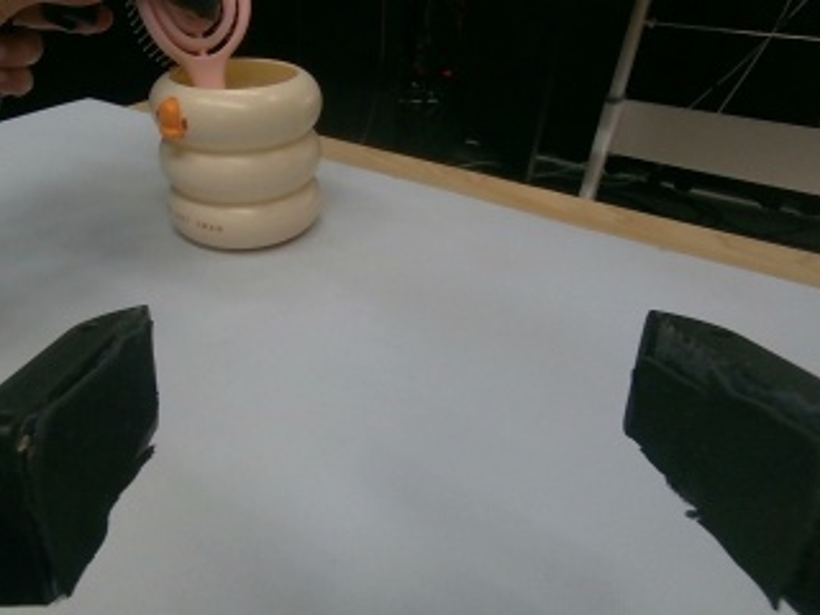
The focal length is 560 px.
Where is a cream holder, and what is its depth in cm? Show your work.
Pixel: (239, 152)
Opposite edges: (161, 168), (318, 141)
Apparent size = sqrt((318 - 161)^2 + (168 - 141)^2) = 159 px
True size ≈ 9.6 cm
Depth = focal length * true size / apparent size = 560 * 9.6 / 159 = 33.8 cm
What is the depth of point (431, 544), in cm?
19.3
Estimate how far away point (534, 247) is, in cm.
36.4
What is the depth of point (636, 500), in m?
0.21
